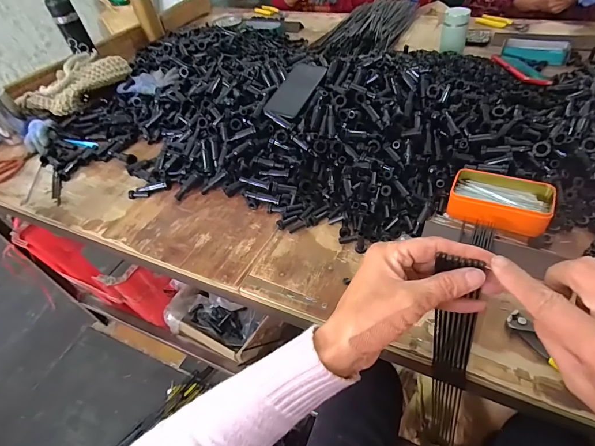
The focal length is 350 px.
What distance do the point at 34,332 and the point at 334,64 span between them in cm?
147.6

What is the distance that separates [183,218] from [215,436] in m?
0.44

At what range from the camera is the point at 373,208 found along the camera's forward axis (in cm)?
56.9

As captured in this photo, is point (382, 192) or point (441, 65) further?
point (441, 65)

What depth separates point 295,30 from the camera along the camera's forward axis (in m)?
1.18

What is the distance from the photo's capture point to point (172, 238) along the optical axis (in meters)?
0.62

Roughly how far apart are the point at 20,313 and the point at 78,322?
23.1 cm

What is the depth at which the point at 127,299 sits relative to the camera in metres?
1.04

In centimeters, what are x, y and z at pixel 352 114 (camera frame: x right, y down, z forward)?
(10.1, -19.6, 63.6)

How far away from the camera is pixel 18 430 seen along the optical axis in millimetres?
1197

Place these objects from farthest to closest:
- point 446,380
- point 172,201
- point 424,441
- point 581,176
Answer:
point 424,441 → point 172,201 → point 581,176 → point 446,380

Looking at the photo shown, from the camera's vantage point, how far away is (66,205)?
2.389 feet

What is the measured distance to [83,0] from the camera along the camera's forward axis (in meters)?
2.29

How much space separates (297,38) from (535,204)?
0.90 metres

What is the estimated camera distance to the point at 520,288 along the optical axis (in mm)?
222

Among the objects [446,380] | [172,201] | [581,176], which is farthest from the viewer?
[172,201]

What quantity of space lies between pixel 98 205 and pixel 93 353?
876 mm

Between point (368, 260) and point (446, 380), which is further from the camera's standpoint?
point (446, 380)

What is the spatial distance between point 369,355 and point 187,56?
95.9 centimetres

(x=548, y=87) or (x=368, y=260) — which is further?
(x=548, y=87)

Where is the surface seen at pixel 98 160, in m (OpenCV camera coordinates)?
(-0.439, -0.139, 0.809)

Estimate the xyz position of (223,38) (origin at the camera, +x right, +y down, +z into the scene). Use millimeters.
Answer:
(-201, -511, 989)

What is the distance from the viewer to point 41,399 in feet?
4.09
